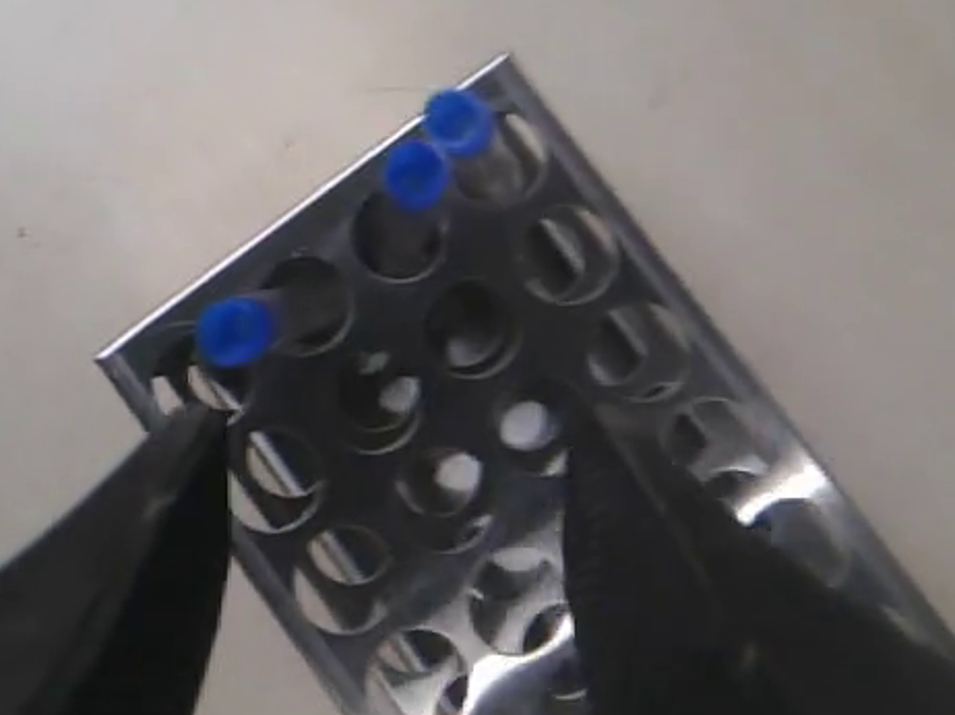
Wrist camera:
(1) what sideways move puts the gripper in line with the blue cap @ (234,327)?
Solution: The horizontal offset in the image from the tool tip to the blue cap @ (234,327) is 3.0 cm to the left.
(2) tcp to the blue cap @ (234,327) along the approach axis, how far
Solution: In the gripper's forward direction, the gap from the tips to the blue cap @ (234,327) measures 6.5 cm.
